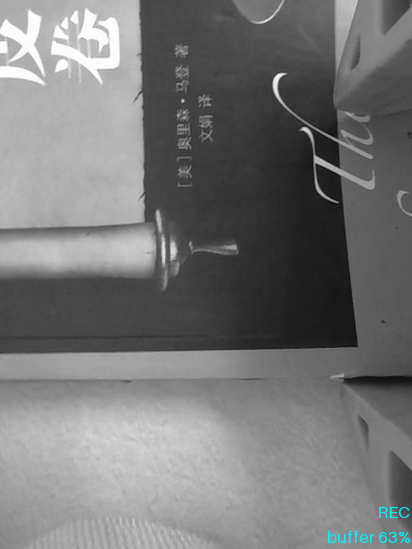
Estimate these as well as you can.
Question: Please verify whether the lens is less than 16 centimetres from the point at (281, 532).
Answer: Yes.

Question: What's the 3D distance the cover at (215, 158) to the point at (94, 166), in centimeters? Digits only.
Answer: 2.7

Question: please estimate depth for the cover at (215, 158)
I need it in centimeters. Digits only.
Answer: 9.1

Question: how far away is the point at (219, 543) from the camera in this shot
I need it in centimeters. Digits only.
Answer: 9.1

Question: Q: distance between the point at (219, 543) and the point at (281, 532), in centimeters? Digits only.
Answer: 1.3

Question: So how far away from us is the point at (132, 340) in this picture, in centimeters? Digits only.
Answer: 8.8

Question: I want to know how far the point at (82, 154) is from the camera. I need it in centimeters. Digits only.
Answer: 9.1

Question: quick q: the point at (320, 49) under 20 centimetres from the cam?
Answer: Yes.

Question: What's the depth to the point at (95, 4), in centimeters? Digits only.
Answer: 9.1

